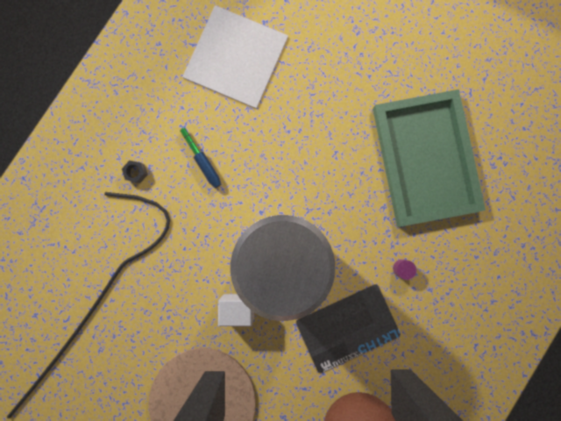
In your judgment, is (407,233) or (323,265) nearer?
(323,265)

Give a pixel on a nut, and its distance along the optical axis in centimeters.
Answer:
[128, 169], 34.1 centimeters

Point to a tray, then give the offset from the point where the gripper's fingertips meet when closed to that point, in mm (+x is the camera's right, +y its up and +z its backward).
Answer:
(428, 158), offset (131, 121, -203)

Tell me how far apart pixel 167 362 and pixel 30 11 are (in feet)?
4.885

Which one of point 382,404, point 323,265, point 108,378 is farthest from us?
point 108,378

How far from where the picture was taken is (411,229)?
1.118 ft

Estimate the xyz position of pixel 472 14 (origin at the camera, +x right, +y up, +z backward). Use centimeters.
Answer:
(18.9, 19.4, -35.2)

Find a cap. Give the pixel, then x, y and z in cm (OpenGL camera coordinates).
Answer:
[404, 269], at (11.3, -5.4, -32.5)

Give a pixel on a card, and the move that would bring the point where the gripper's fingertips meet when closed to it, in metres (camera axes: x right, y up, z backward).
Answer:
(348, 328), offset (0.053, -0.040, -0.196)

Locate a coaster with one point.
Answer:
[186, 377]

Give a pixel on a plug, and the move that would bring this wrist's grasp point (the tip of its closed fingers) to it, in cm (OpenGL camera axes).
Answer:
(202, 160), offset (-8.4, 11.8, -19.5)

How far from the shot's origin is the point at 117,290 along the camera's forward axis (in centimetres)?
34.0

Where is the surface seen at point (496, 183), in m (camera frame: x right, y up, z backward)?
(0.208, 0.026, -0.343)

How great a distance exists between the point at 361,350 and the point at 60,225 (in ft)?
1.018

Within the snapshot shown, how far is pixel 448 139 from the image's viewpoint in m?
0.342

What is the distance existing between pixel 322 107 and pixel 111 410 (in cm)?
34.9

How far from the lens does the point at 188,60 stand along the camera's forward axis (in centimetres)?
35.2

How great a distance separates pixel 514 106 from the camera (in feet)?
1.138

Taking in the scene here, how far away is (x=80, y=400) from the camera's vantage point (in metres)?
0.334

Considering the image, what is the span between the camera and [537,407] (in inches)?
46.47

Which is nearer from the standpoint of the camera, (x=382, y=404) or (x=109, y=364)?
(x=382, y=404)

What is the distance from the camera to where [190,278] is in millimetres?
340

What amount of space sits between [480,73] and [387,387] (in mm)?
315
